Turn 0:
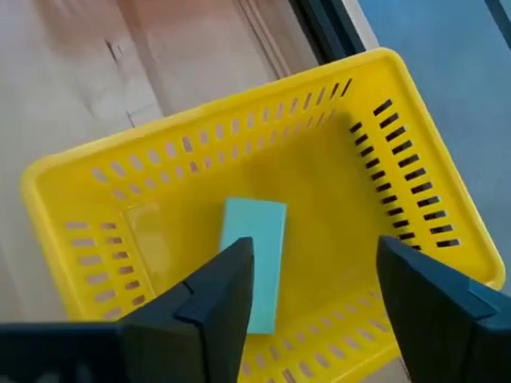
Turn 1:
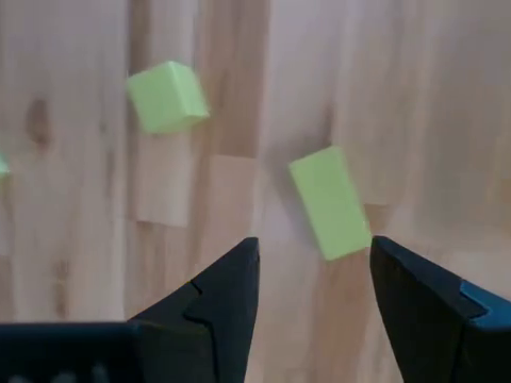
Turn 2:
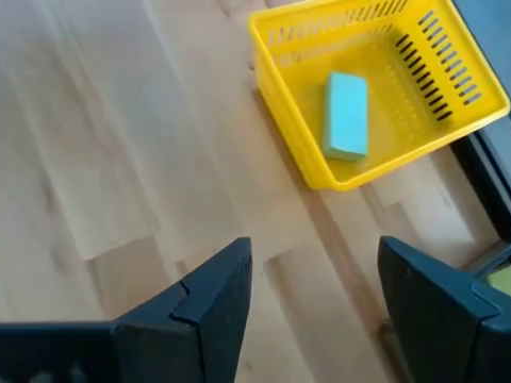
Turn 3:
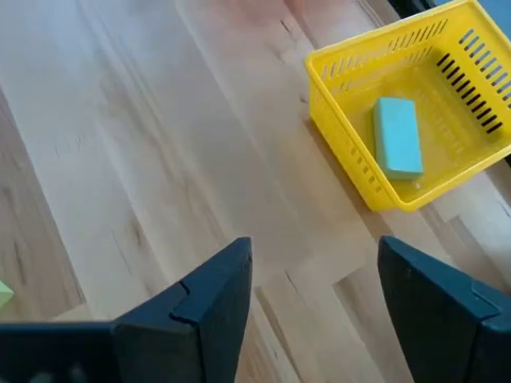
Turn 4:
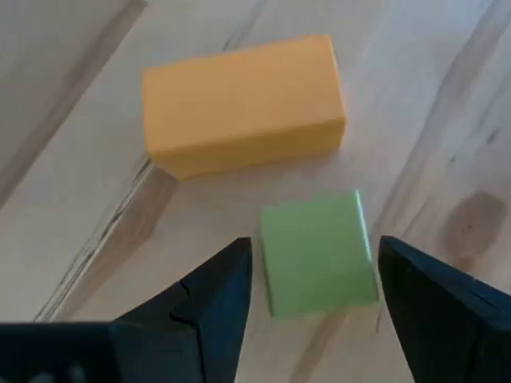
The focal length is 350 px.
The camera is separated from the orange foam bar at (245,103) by 10.4 cm.
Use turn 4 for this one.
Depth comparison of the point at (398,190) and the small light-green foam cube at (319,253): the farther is the point at (398,190).
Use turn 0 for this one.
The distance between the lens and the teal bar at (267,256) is 16.2 cm.
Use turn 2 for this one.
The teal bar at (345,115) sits 23.8 cm from the camera.
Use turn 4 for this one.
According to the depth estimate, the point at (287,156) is 12.4 cm from the camera.
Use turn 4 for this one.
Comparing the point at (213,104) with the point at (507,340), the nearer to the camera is the point at (507,340).
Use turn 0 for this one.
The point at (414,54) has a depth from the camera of 77.8 cm.
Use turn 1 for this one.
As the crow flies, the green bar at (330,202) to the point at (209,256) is 8.9 cm.
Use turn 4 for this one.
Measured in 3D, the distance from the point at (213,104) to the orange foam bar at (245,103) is 1.0 cm.
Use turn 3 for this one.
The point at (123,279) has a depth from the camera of 21.4 cm.
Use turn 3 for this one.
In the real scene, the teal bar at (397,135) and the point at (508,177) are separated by 10.8 cm, point to point.
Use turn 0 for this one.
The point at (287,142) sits 19.1 cm from the camera.
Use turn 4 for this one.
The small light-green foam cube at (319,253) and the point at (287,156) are 4.3 cm apart.
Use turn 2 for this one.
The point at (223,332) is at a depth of 7.6 cm.
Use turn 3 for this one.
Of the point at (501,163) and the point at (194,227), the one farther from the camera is the point at (501,163).
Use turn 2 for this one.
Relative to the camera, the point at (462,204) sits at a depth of 26.1 cm.
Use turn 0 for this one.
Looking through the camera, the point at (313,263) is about 18.2 cm away.
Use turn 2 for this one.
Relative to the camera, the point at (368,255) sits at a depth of 23.4 cm.
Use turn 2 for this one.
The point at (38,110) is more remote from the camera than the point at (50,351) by 17.8 cm.
